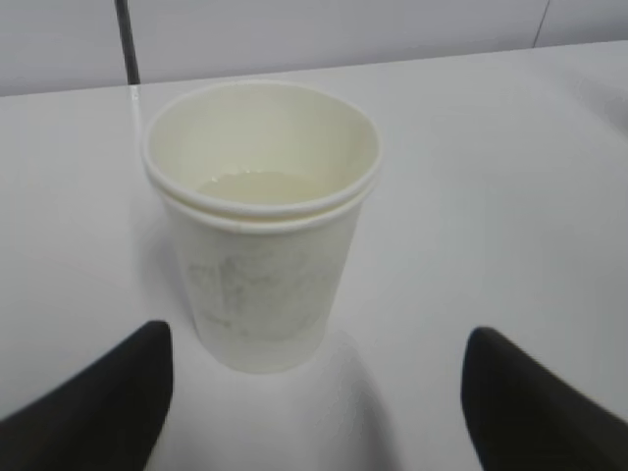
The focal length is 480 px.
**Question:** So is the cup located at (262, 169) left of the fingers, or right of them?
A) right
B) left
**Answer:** B)

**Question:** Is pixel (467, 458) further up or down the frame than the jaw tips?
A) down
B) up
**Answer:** A)

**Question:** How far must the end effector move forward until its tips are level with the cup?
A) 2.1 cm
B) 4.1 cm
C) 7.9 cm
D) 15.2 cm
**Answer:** C)

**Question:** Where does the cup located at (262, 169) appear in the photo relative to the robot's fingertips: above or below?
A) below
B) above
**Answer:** B)

